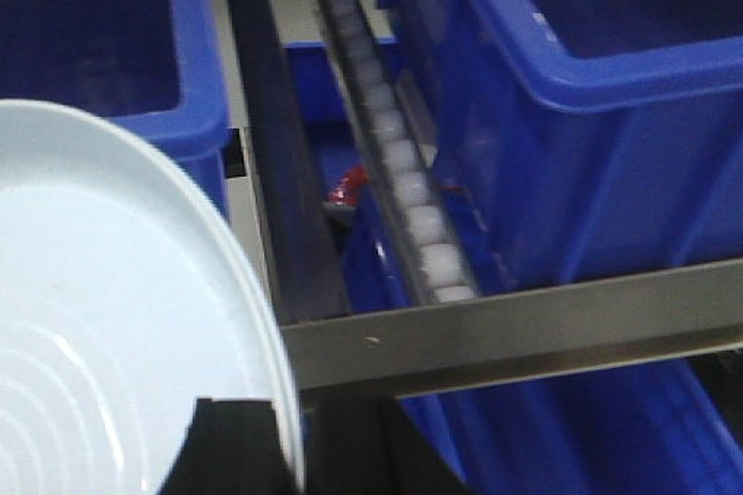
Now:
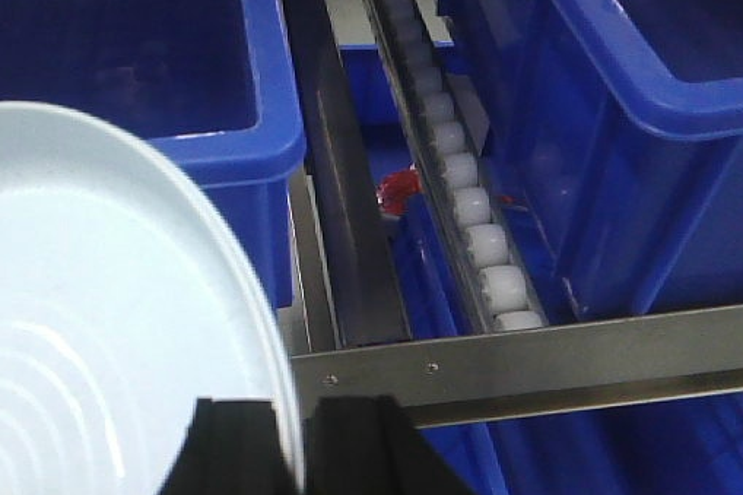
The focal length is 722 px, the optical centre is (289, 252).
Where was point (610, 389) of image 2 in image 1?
[543, 357]
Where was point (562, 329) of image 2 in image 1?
[492, 300]
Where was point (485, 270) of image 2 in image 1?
[423, 249]
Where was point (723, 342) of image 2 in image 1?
[643, 308]
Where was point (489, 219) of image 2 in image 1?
[428, 201]
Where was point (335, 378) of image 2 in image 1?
hidden
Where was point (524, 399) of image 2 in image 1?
[463, 370]
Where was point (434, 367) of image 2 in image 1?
[374, 340]
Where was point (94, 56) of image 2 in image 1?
[44, 54]
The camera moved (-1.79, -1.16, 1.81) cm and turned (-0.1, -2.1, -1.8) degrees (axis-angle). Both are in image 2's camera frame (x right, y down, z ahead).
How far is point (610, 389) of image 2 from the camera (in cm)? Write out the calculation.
In image 1: (543, 357)
Lens distortion: small
Corrected for the turn = (543, 357) rotated by (0.1, 2.1, 1.8) degrees = (570, 366)
Parallax in x = 570 - 610 = -40 px
Pixels from centre = 570 - 289 = 281 px
Depth = (focal length * move right - pixels from centre * move ahead) / parallax = (722 * (-1.79) - 281 * 1.81) / (-40) = (-1292.38 - 508.61) / (-40) = -1800.99 / (-40) = 45.0 cm
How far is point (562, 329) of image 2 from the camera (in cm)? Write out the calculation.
In image 1: (492, 300)
Lens distortion: small
Corrected for the turn = (492, 300) rotated by (0.1, 2.1, 1.8) degrees = (519, 306)
Parallax in x = 519 - 562 = -43 px
Pixels from centre = 519 - 289 = 230 px
Depth = (focal length * move right - pixels from centre * move ahead) / parallax = (722 * (-1.79) - 230 * 1.81) / (-43) = (-1292.38 - 416.3) / (-43) = -1708.68 / (-43) = 39.7 cm
